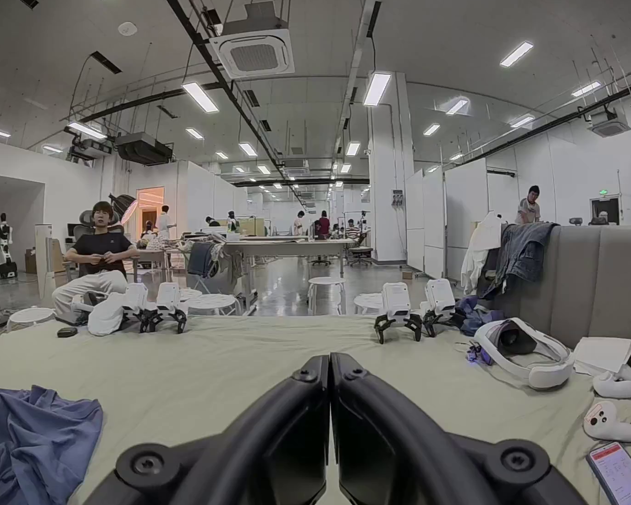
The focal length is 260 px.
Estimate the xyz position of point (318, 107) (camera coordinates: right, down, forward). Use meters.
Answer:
(0.018, -4.122, 6.686)

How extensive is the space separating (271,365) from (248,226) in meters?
6.956

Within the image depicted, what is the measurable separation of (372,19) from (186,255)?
15.743ft

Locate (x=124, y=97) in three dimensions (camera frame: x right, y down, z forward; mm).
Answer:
(-5347, -4153, 5071)

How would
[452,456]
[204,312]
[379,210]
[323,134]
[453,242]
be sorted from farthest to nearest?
1. [323,134]
2. [379,210]
3. [453,242]
4. [204,312]
5. [452,456]

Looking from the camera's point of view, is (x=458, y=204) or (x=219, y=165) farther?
(x=219, y=165)

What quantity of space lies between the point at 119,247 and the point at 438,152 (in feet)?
27.647

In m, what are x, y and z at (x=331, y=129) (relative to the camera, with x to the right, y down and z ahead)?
(0.472, -3.868, 7.604)

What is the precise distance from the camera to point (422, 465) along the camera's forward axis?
44mm

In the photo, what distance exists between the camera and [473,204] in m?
3.054

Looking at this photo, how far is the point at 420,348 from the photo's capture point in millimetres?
710

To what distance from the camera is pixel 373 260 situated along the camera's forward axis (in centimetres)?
626.0

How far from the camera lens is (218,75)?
3.631 metres

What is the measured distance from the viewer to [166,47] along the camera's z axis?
3874mm

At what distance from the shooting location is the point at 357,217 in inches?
284.12

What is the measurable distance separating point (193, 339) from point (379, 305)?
3.018 feet

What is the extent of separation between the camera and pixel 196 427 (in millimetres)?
385

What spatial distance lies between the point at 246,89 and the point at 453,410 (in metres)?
7.730

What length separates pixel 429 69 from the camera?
5.091 metres

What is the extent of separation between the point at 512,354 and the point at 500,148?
28.320 ft

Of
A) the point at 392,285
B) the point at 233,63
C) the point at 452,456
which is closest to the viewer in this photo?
the point at 452,456

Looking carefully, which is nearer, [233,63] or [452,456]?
[452,456]
